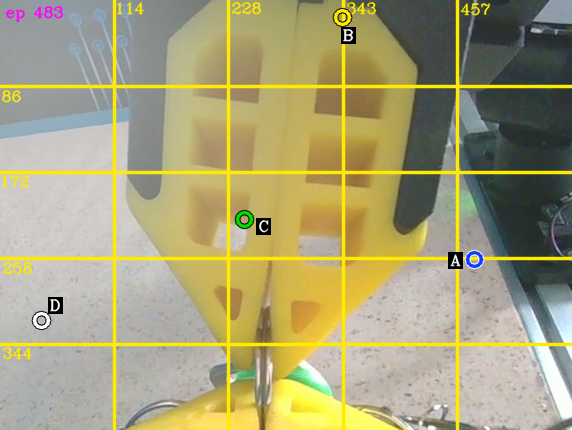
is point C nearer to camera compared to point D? Yes
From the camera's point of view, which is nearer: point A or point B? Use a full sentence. Of point A and point B, the camera is closer to point B.
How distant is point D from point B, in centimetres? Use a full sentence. Taking depth into account, point B and point D are 40.7 centimeters apart.
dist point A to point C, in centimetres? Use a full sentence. In the real scene, point A and point C are separated by 32.9 centimeters, point to point.
